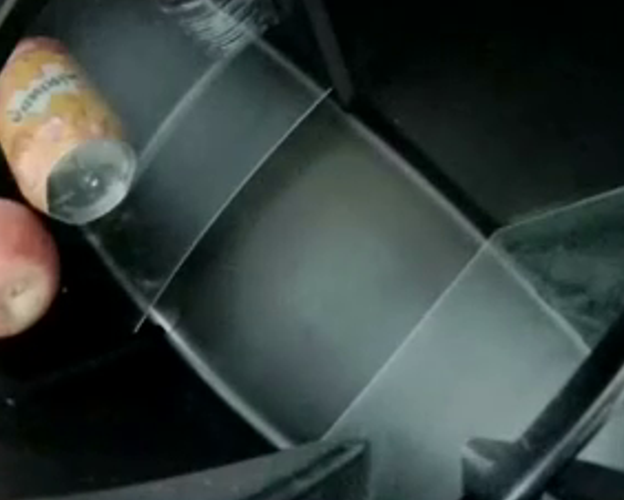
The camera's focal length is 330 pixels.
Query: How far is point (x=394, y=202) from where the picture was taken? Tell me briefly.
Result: 0.281m or so.
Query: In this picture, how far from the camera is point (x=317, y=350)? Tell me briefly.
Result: About 0.292m from the camera.
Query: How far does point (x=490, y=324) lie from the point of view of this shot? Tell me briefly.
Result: Approximately 0.255m.
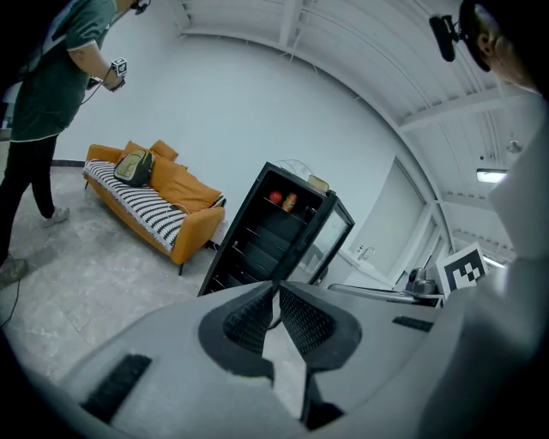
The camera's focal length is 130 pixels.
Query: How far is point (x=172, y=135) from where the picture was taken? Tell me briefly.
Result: 1.103m or so.
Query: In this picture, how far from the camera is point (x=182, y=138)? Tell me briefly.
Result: About 1.130m from the camera.
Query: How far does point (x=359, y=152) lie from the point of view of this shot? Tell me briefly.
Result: Approximately 1.325m.
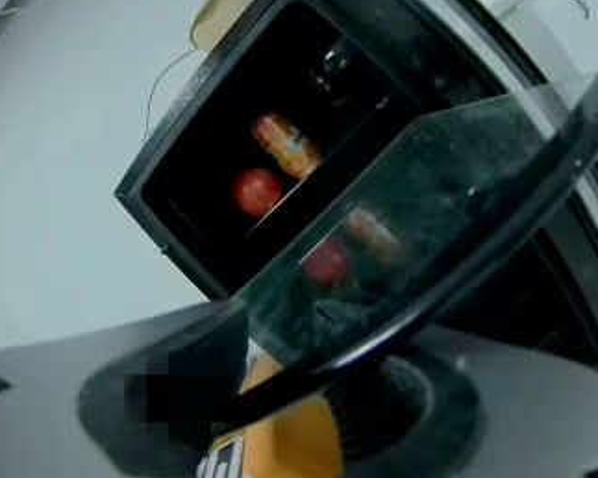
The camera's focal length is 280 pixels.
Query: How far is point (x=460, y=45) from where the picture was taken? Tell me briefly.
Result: 0.154m or so.
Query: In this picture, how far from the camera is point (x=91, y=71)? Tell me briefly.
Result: About 0.881m from the camera.
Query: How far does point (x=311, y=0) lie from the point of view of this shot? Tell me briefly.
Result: Approximately 0.199m.
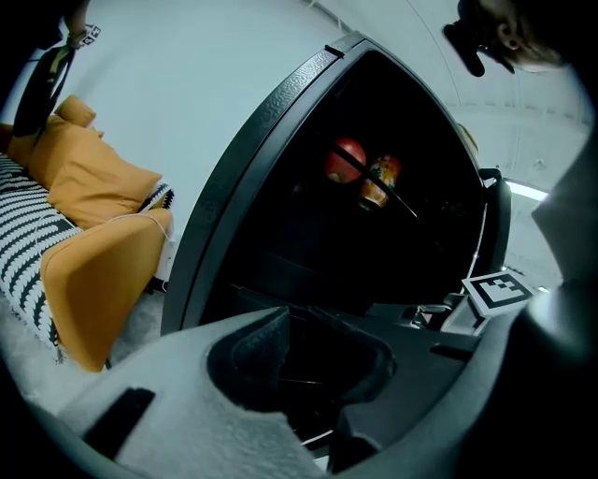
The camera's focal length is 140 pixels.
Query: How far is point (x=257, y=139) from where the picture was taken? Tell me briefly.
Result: 0.075m or so.
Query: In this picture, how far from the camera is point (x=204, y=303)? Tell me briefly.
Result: About 0.082m from the camera.
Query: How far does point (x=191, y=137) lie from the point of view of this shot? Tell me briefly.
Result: Approximately 0.497m.
